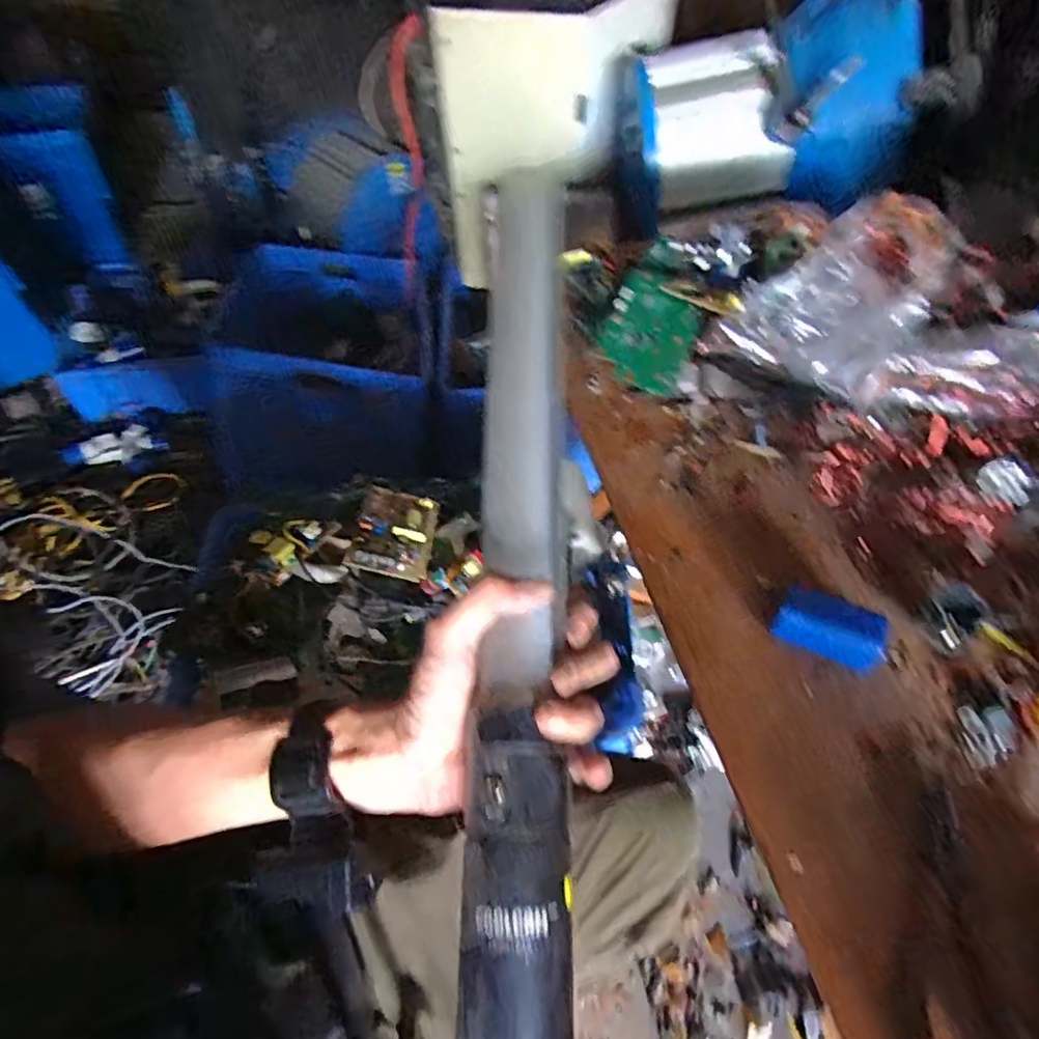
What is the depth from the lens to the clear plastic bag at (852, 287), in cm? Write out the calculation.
Edge pixels: (915, 196), (784, 377)
Real size parallel to the image plane ≈ 23.3 cm
Size in the image = √((915 − 784)² + (377 − 196)²) = 223 px
Focal length ≈ 590 px
Depth = focal length × real size / size in the image = 590 × 23.3 / 223 = 61.6 cm
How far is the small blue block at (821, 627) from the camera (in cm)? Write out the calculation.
Edge pixels: (776, 609), (887, 656)
Real size parallel to the image plane ≈ 8.5 cm
Size in the image = √((887 − 776)² + (656 − 609)²) = 121 px
Depth = focal length × real size / size in the image = 590 × 8.5 / 121 = 41.4 cm
